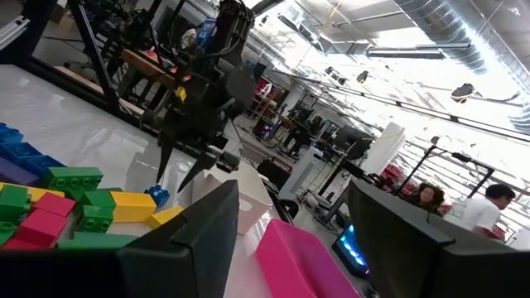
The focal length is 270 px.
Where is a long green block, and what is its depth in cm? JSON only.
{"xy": [65, 179], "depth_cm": 32.8}
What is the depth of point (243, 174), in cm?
65.2
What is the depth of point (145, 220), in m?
0.386
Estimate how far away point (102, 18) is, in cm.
186.9
